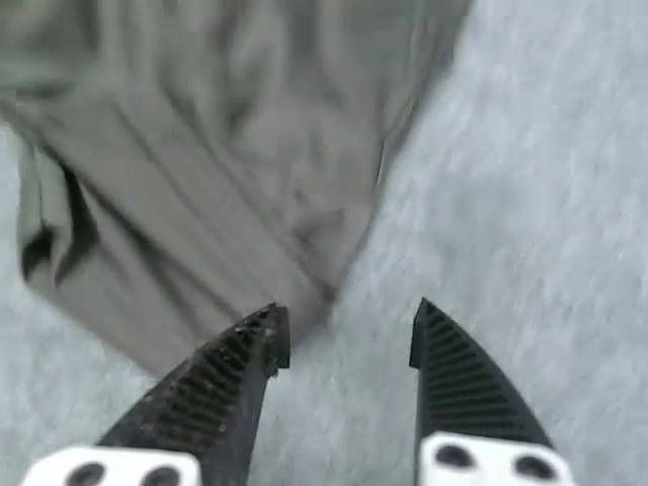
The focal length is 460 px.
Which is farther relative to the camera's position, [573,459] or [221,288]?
[573,459]

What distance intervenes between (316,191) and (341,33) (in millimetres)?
77

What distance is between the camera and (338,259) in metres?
0.206

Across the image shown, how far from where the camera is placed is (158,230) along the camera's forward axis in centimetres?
18.3

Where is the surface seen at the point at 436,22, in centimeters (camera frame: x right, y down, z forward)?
(5.8, -10.5, 22.5)

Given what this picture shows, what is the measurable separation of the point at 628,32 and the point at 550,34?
0.060 meters

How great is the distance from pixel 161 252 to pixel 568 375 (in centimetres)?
20.9

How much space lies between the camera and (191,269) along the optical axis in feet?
0.612

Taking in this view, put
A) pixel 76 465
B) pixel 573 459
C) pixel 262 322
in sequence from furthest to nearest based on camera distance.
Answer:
pixel 573 459 → pixel 262 322 → pixel 76 465

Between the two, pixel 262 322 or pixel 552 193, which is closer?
pixel 262 322

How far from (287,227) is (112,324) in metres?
0.079

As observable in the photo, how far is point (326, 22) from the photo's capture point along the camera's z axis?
215 mm

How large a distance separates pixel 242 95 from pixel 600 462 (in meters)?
0.258

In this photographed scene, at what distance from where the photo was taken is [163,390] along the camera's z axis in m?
0.092

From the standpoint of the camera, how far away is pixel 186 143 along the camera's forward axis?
0.188m

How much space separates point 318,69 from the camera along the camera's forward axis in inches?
8.30

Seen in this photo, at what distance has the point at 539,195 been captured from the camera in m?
0.239

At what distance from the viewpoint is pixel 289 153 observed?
8.02 inches

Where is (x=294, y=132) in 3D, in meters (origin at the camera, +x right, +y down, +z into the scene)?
(-0.011, -0.047, 0.205)

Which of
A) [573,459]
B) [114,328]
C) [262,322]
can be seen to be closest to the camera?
[262,322]

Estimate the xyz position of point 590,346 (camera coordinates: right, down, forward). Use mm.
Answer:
(144, 58, 244)

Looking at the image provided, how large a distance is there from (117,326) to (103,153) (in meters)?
0.067

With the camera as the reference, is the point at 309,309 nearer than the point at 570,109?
Yes
